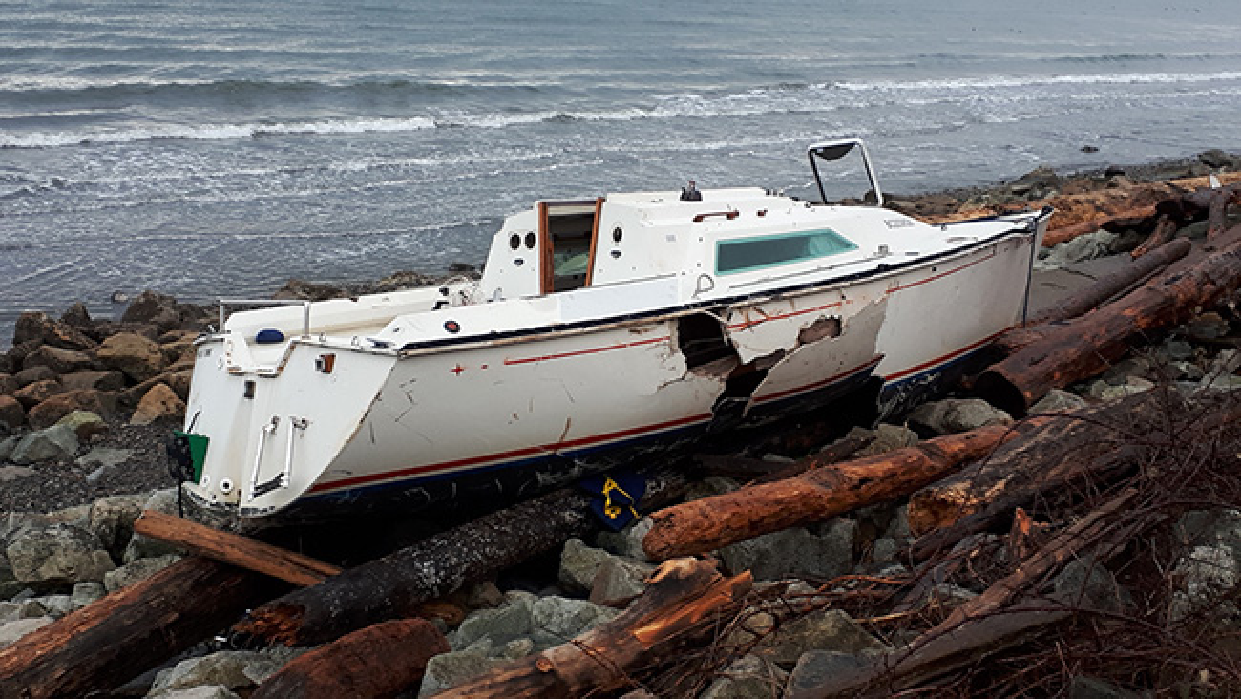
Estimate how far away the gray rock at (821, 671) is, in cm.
440.6
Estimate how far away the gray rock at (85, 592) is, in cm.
732.6
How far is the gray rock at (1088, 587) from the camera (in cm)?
462.1
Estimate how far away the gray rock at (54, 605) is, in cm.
718.4
